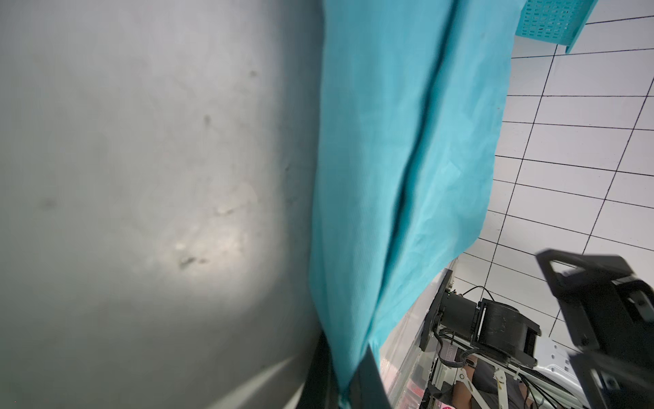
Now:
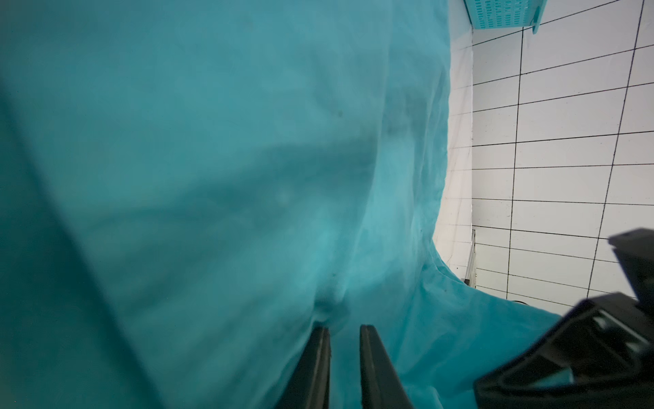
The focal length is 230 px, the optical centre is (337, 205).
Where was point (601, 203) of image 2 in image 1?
[586, 235]
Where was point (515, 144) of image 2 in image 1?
[521, 160]
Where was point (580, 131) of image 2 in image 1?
[583, 161]
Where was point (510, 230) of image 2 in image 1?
[496, 244]
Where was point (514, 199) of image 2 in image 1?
[508, 214]
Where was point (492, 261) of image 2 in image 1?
[471, 272]
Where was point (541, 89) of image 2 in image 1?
[557, 113]
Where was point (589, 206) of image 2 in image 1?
[575, 235]
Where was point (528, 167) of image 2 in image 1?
[528, 185]
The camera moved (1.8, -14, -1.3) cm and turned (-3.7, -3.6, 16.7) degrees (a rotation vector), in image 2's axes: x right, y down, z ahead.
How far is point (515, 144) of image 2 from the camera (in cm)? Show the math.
Same point in image 1: (521, 160)
Lens distortion: small
Corrected for the turn = (521, 160) rotated by (3.7, 3.6, -16.7) degrees = (525, 84)
Disparity in y = 84 - 144 = -60 px
Pixels from centre = 84 - 205 = -121 px
Depth = (focal length · move down - pixels from centre · move ahead) / disparity = (230 · (-14) - (-121) · (-1.3)) / (-60) = (-3220 - 157.3) / (-60) = -3377.3 / (-60) = 56.3 cm
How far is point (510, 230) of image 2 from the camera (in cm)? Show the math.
Same point in image 1: (496, 244)
Lens distortion: small
Corrected for the turn = (496, 244) rotated by (3.7, 3.6, -16.7) degrees = (520, 179)
Disparity in y = 179 - 230 = -51 px
Pixels from centre = 179 - 205 = -26 px
Depth = (focal length · move down - pixels from centre · move ahead) / disparity = (230 · (-14) - (-26) · (-1.3)) / (-51) = (-3220 - 33.8) / (-51) = -3253.8 / (-51) = 63.8 cm
